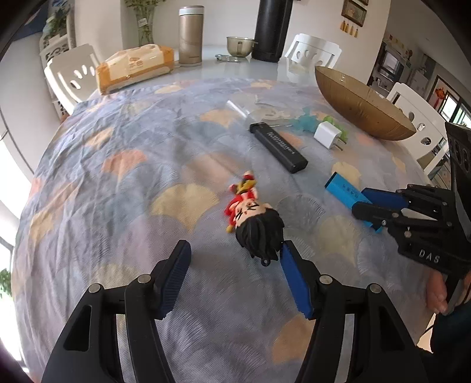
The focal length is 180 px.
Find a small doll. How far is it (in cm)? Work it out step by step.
Pixel: (259, 225)
Edges: (235, 233), (273, 208)
Apparent size = sqrt((273 - 235)^2 + (233 - 208)^2) = 45 px
Actual size: about 3.0 cm
Distance = focal length * actual size / apparent size = 180 * 3.0 / 45 = 12.0 cm
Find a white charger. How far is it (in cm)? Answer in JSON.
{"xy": [327, 135], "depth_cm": 20.5}
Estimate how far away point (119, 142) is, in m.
0.186
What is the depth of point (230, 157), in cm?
18.4
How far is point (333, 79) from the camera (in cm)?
33.2
